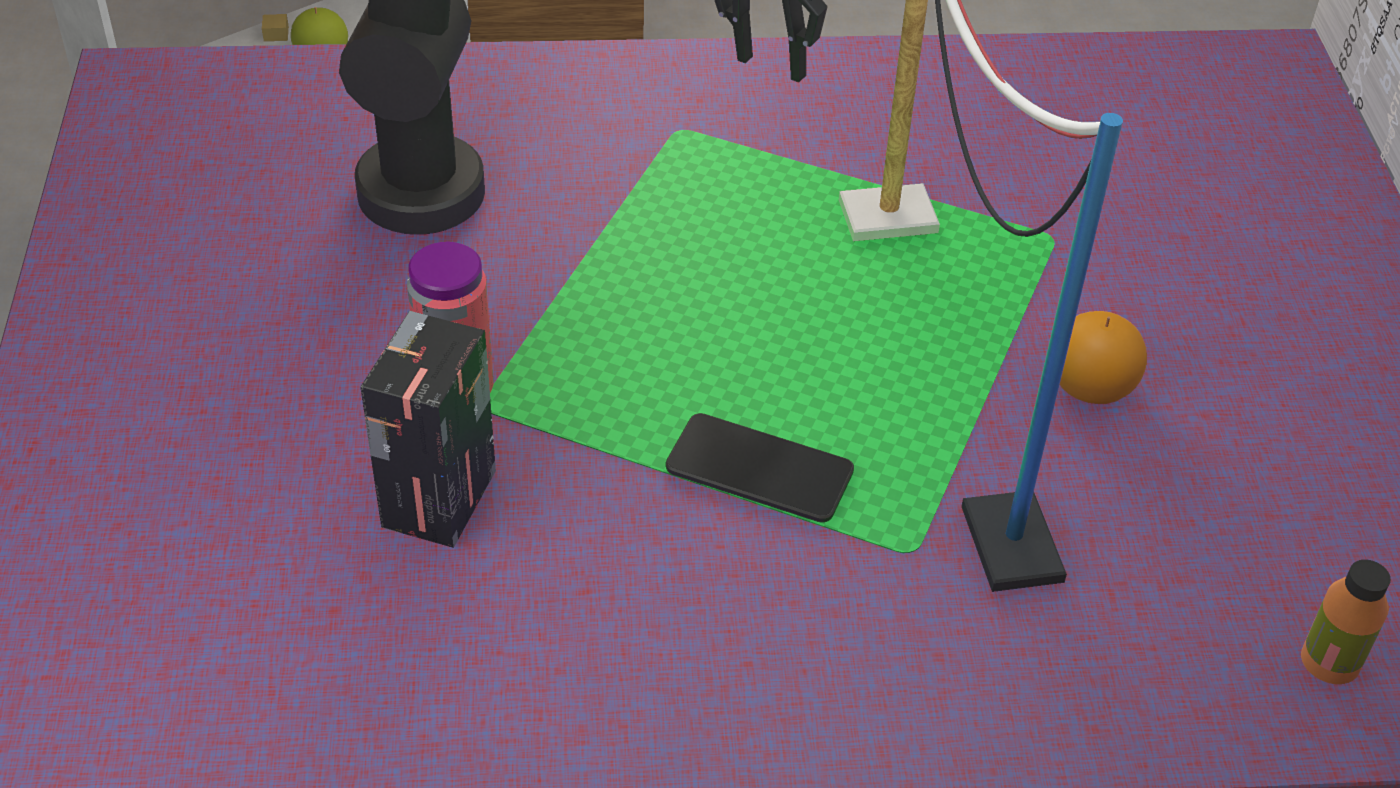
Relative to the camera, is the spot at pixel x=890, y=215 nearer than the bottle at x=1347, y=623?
No
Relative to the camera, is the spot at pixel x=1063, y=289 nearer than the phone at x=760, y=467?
Yes
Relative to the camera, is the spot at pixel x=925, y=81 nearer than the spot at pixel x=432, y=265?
No
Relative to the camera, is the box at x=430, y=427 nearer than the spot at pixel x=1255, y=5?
Yes
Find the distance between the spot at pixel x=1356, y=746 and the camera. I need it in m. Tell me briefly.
Somewhere near 1.40m.
